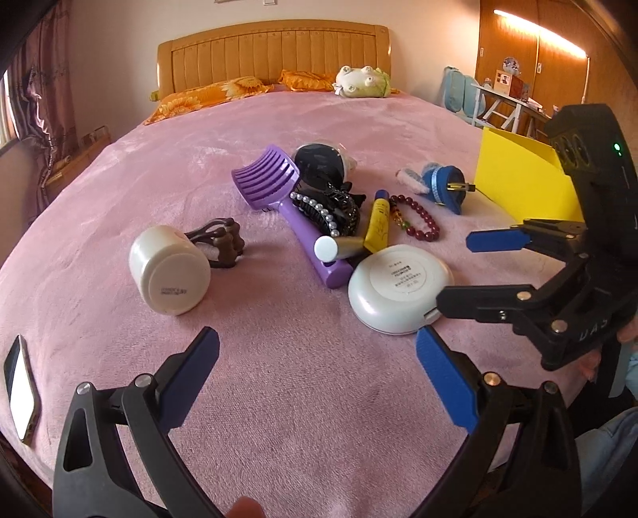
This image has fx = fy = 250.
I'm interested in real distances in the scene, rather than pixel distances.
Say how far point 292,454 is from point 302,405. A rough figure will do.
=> About 3 centimeters
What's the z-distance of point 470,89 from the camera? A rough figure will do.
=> About 136 centimeters
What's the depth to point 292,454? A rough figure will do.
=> About 10 centimeters
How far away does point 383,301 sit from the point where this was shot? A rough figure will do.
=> About 16 centimeters
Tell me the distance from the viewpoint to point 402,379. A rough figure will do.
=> About 13 centimeters
